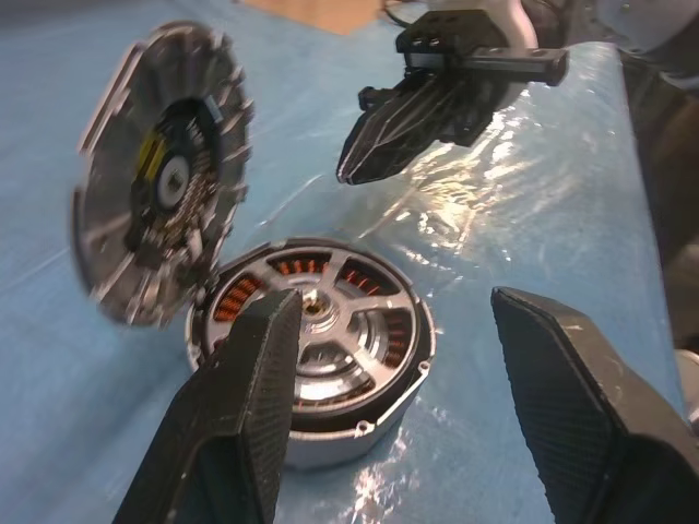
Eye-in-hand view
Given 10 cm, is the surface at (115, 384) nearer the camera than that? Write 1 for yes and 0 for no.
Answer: 0
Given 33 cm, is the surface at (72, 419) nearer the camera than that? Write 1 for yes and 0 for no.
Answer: 1
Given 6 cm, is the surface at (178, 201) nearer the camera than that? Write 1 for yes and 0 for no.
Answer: 0
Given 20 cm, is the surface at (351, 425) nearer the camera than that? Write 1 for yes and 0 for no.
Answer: 1
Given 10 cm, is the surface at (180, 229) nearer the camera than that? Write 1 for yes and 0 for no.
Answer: 0
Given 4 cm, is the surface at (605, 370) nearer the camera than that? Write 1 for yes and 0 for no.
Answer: 0
